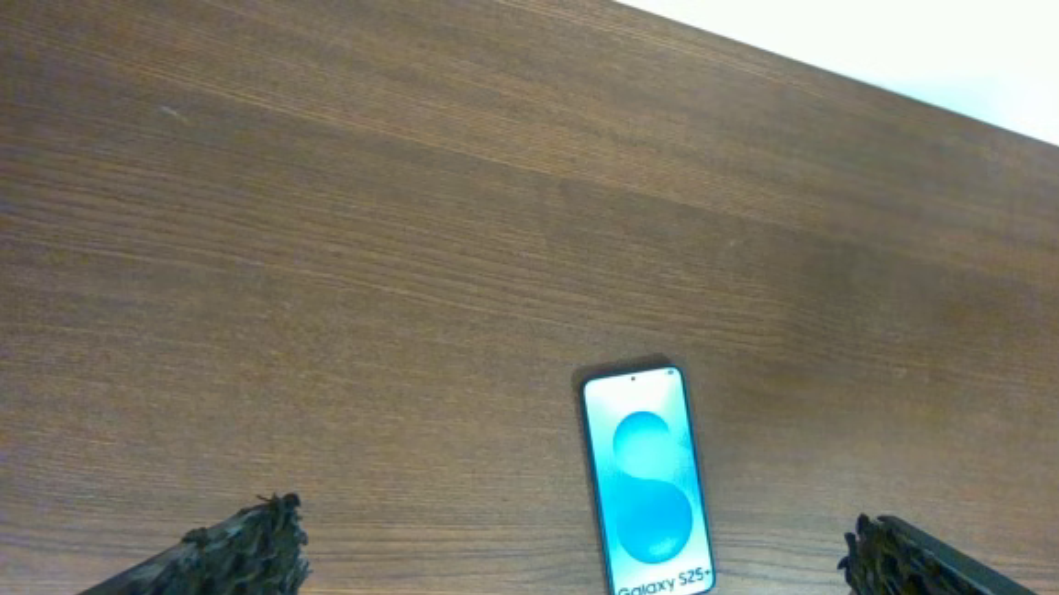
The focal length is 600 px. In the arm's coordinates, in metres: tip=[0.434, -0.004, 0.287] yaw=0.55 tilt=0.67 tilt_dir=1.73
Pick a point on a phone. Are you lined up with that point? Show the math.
Phone: at (650, 502)
Where the gripper would land if lowered vertically: (447, 455)
Offset right in the picture ≈ 0.136 m
Offset up in the picture ≈ -0.031 m
Picture right, in the arm's axes = (cos(yaw), sin(yaw)) = (cos(0.55), sin(0.55)) = (0.853, 0.523)
Picture up, in the arm's axes = (-sin(yaw), cos(yaw)) = (-0.523, 0.853)
Move = offset right · picture right + offset up · picture up = 0.136 · (0.853, 0.523) + (-0.031) · (-0.523, 0.853) = (0.132, 0.045) m
Goal = tip + move = (0.434, -0.004) + (0.132, 0.045) = (0.566, 0.041) m
Length of the move = √(0.132² + 0.045²) = 0.139 m
Lined up (within 0.02 m)? 0.139 ≥ 0.02, so no
